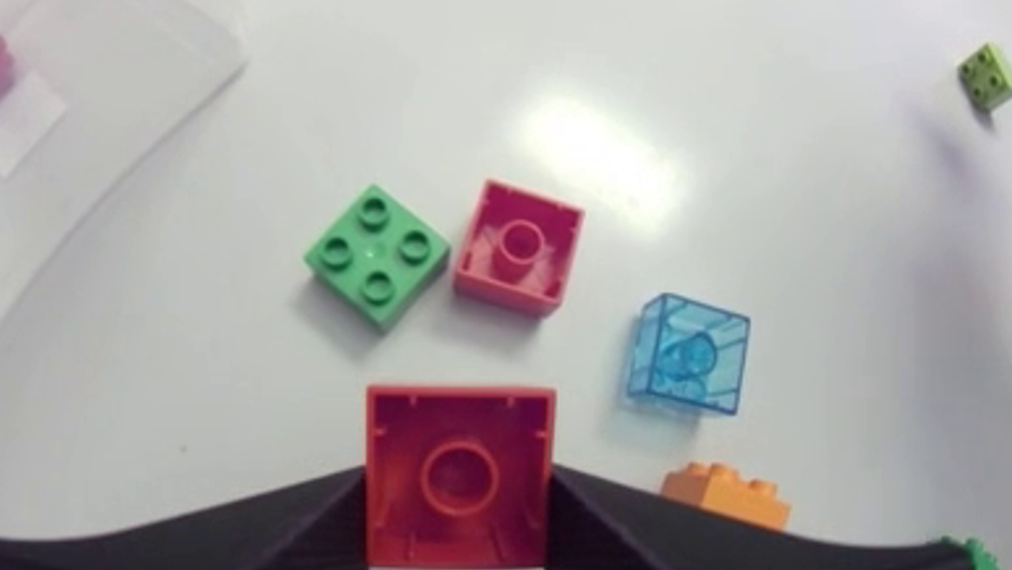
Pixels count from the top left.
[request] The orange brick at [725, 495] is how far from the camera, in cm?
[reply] 15.1cm
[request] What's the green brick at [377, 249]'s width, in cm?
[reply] 3.2cm
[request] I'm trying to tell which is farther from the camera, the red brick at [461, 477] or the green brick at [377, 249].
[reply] The green brick
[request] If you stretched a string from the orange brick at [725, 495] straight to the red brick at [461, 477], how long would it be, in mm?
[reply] 90mm
